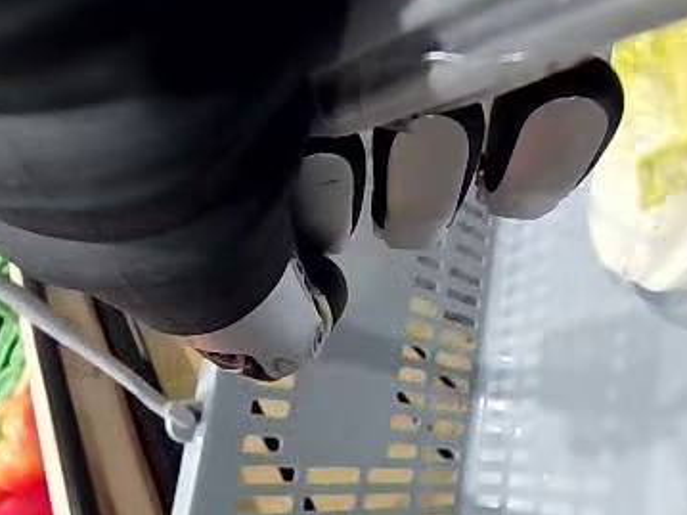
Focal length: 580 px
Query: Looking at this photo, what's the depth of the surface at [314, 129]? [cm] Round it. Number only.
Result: 8
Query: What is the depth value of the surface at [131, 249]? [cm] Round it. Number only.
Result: 7
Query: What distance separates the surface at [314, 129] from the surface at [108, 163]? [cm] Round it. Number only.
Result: 3
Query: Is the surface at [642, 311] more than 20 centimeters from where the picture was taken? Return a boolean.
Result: True
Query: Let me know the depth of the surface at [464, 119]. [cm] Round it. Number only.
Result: 9
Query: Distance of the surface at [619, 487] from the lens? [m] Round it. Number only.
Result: 0.27
